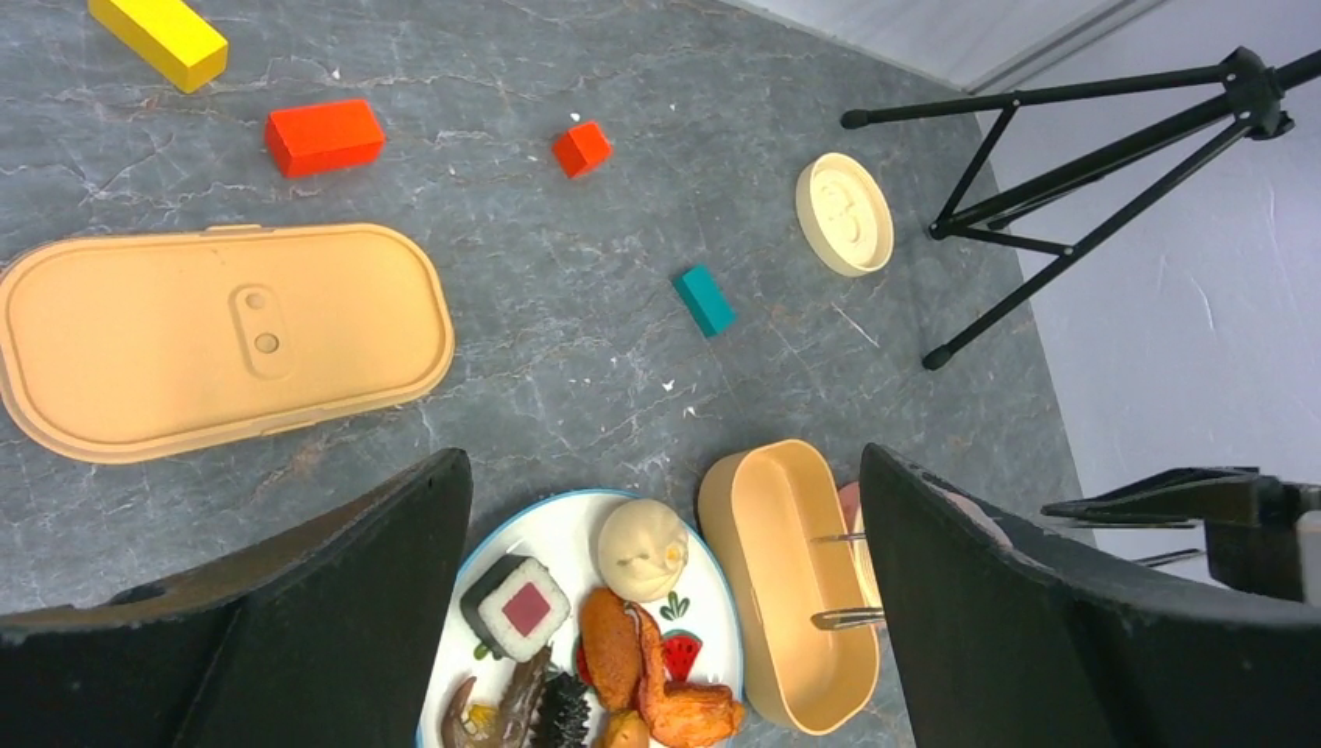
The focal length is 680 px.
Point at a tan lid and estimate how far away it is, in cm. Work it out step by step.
Position in the image: (190, 342)
Endpoints: (217, 228), (233, 440)
Size in pixels = √((233 - 217)² + (440 - 228)²) = 213 px
True size ≈ 10.3 cm
Distance = focal length · true size / size in pixels = 680 · 10.3 / 213 = 32.9 cm
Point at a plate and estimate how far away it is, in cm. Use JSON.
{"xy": [547, 533], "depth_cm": 38.2}
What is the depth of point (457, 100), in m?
0.426
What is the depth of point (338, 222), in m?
0.365
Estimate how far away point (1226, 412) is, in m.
0.734
